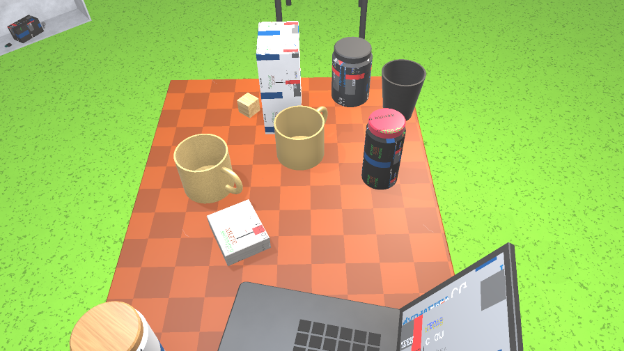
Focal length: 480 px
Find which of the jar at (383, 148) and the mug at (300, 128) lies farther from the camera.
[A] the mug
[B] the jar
[A] the mug
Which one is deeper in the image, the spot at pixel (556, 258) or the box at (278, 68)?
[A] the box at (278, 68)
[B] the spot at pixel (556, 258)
[B] the spot at pixel (556, 258)
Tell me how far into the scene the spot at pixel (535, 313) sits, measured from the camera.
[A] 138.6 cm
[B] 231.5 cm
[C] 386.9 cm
[A] 138.6 cm
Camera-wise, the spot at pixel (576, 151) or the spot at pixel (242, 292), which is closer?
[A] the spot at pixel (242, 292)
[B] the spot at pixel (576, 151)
[A] the spot at pixel (242, 292)
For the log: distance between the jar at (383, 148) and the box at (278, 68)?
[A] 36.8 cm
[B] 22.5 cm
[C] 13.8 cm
[B] 22.5 cm
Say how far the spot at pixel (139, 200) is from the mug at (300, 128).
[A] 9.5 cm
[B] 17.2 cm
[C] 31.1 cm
[C] 31.1 cm
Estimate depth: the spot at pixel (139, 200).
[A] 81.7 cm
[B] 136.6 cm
[A] 81.7 cm
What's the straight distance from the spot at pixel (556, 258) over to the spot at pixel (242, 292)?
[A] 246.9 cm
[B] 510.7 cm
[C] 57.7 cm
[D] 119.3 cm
[D] 119.3 cm
